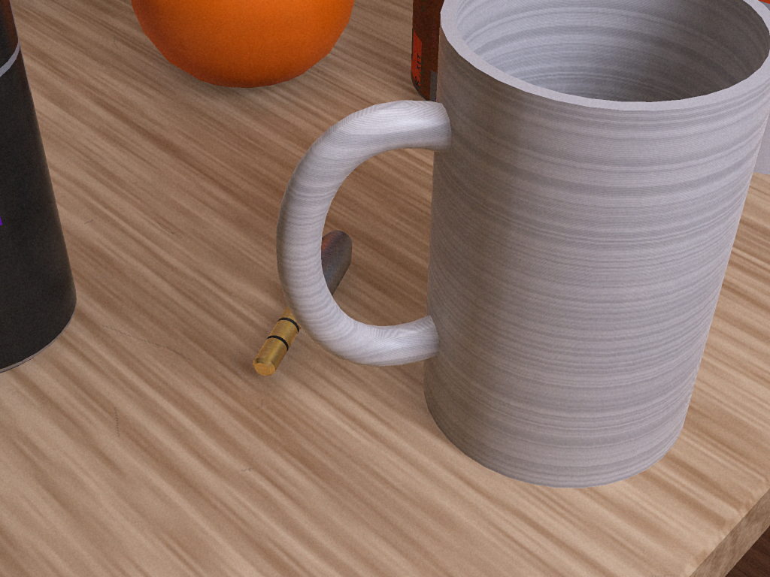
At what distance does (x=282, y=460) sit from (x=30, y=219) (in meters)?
0.086

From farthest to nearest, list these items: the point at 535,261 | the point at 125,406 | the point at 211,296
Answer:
the point at 211,296 → the point at 125,406 → the point at 535,261

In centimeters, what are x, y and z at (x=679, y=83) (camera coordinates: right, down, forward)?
(6.9, -4.8, 25.5)

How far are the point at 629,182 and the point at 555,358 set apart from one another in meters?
0.048

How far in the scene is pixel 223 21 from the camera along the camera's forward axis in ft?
1.181

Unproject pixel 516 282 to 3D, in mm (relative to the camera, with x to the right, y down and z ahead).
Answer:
(28, -1, 228)

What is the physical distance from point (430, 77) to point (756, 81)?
0.631ft

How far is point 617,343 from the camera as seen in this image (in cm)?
23.3

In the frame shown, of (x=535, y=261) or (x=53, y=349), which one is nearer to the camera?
(x=535, y=261)

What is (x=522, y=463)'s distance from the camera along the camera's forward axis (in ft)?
0.855

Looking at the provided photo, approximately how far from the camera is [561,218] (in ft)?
0.699

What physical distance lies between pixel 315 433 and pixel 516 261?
8.0cm

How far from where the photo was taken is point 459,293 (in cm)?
24.3

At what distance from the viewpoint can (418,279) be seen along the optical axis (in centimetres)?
32.3

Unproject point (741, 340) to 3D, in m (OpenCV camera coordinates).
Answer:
(0.099, 0.015, 0.304)

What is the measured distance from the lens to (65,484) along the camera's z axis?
0.861ft

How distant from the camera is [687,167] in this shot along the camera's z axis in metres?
0.206

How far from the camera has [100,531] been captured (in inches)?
9.92

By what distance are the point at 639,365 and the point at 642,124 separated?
0.207ft

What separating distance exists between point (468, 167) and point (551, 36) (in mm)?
55

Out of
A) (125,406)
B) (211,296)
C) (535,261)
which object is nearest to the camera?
(535,261)

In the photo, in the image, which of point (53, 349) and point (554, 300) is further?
point (53, 349)
